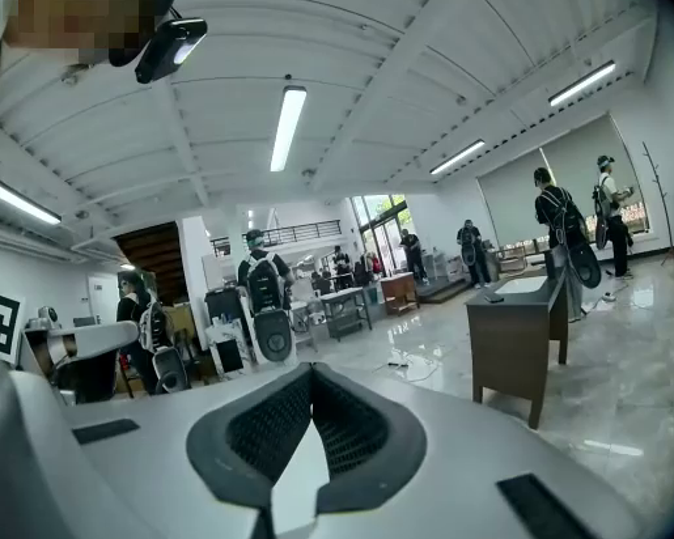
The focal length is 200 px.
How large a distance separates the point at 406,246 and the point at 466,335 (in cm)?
312.1

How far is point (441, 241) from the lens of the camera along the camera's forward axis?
4.912 metres

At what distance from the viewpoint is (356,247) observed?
5407 millimetres

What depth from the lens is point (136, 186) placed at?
1.598m

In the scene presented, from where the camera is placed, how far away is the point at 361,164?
3.378 meters

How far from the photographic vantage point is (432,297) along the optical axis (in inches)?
165.75

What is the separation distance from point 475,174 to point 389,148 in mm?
2544

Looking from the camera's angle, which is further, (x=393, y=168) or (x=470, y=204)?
(x=470, y=204)

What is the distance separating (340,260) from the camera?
4.550 meters

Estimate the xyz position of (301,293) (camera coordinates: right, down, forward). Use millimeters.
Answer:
(-682, 476, 3780)

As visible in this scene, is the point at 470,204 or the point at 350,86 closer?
the point at 350,86

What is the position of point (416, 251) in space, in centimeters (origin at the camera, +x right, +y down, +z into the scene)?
(211.4, -46.0, 510.8)

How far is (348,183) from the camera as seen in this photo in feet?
13.087

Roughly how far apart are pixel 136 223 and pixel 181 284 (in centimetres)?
147.1

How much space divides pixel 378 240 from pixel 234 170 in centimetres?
389.6

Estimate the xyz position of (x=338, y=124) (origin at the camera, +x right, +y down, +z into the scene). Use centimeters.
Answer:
(5.7, -184.4, 219.8)

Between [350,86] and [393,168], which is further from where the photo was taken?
[393,168]

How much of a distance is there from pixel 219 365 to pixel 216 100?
10.108 ft

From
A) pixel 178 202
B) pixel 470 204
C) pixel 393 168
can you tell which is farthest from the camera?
pixel 470 204

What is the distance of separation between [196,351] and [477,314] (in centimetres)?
373.2

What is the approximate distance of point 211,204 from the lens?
2.766m

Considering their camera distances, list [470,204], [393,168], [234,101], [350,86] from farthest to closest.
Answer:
1. [470,204]
2. [393,168]
3. [350,86]
4. [234,101]

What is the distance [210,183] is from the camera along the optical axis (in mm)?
2539
